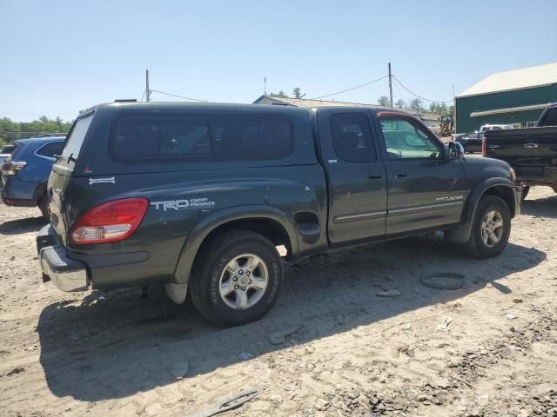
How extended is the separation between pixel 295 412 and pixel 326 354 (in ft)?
2.49

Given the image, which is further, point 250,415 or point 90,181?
point 90,181

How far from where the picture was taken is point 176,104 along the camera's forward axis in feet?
12.1

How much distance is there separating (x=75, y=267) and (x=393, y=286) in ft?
10.6

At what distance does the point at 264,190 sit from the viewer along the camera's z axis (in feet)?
12.6

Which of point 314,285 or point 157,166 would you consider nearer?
point 157,166

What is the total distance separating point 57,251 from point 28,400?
1142 millimetres

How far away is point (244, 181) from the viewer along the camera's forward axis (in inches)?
149

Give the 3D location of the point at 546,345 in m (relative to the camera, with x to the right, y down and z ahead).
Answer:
(2.09, 1.07, 3.44)

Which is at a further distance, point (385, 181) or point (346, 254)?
point (346, 254)

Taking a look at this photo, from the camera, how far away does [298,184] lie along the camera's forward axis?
407 cm

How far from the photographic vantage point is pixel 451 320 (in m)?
3.96

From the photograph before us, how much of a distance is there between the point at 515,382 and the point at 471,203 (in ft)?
9.18

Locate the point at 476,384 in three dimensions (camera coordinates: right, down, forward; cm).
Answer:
(133, 118, 296)

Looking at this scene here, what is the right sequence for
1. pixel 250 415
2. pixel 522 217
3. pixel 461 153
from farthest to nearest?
pixel 522 217 > pixel 461 153 > pixel 250 415

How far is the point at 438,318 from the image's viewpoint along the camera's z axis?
13.2ft

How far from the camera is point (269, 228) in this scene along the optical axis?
422 centimetres

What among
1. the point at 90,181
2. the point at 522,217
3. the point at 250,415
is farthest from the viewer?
the point at 522,217

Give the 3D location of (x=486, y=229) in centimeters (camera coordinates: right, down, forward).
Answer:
(266, 27, 566)

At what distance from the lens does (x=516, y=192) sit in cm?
593

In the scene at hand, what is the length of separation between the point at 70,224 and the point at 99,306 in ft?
4.90

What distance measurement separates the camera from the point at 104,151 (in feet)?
10.9

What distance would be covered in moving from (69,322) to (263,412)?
2.33 m
